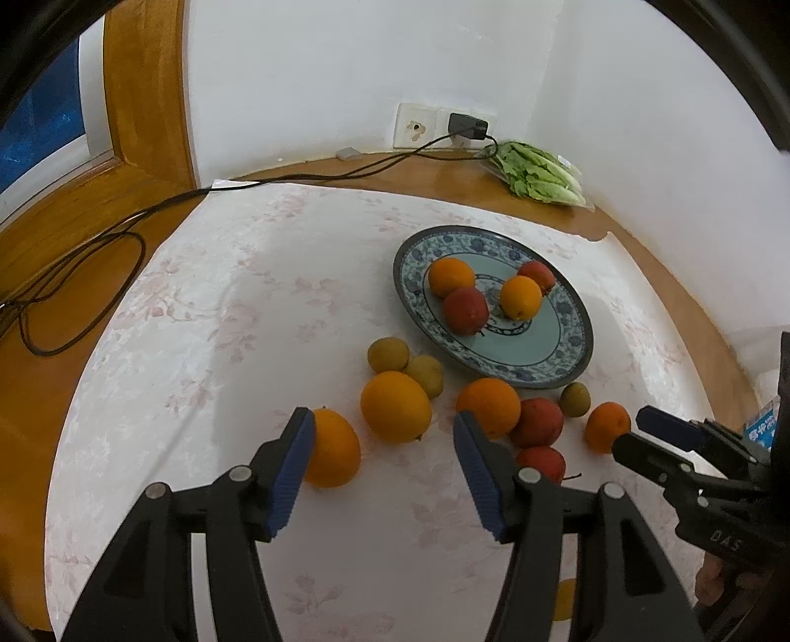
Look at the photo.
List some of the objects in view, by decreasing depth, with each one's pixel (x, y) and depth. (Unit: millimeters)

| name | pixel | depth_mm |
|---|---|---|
| white wall socket | [416, 124] | 441 |
| black power plug | [470, 127] | 429 |
| green leafy vegetable | [532, 172] | 414 |
| red fruit | [541, 274] | 227 |
| blue patterned plate | [550, 350] | 210 |
| orange fruit | [446, 275] | 206 |
| orange fruit | [521, 297] | 204 |
| red fruit | [465, 310] | 188 |
| small green fruit | [388, 353] | 169 |
| small green fruit | [574, 401] | 169 |
| small green fruit | [427, 371] | 166 |
| orange fruit | [609, 421] | 151 |
| orange fruit | [494, 404] | 146 |
| red fruit | [540, 422] | 146 |
| orange fruit | [395, 407] | 142 |
| red fruit | [550, 462] | 131 |
| orange fruit | [335, 459] | 123 |

